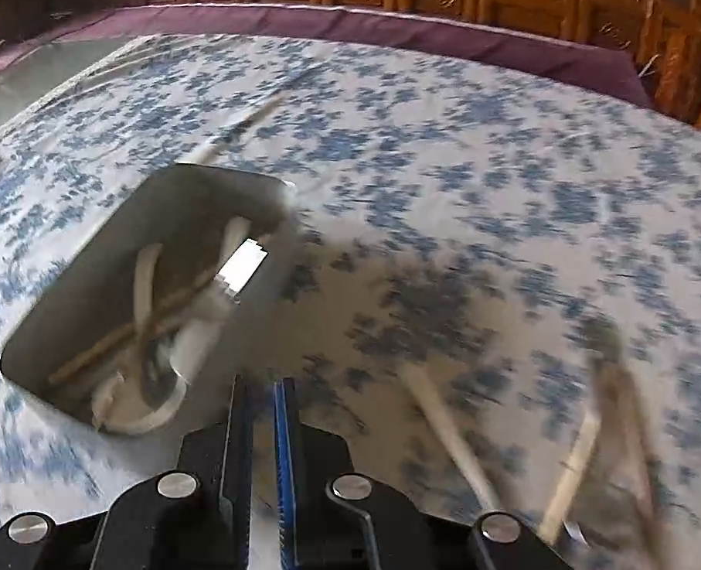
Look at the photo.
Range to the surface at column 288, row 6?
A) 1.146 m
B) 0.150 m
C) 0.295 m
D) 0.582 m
A) 1.146 m

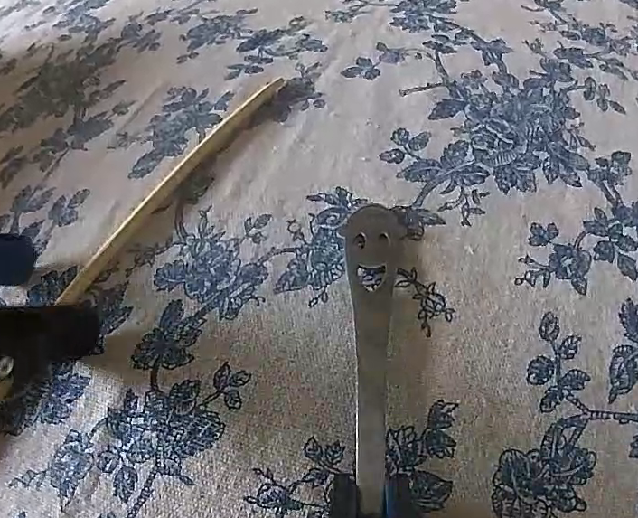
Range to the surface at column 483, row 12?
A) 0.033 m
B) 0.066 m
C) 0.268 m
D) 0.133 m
C) 0.268 m

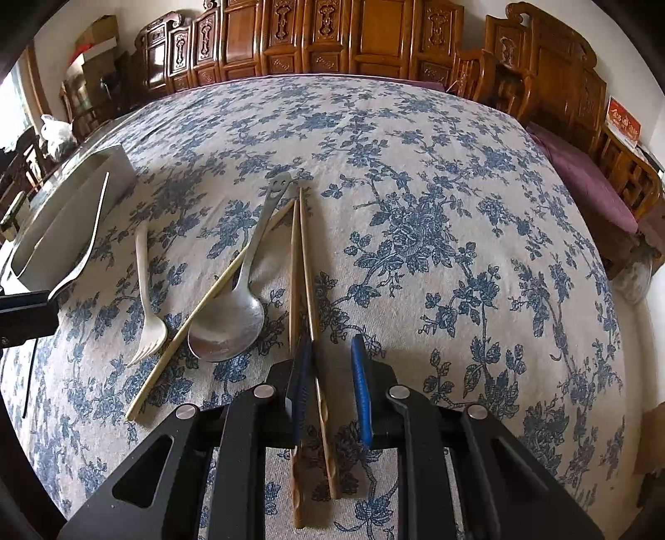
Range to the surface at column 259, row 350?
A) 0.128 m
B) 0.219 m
A) 0.128 m

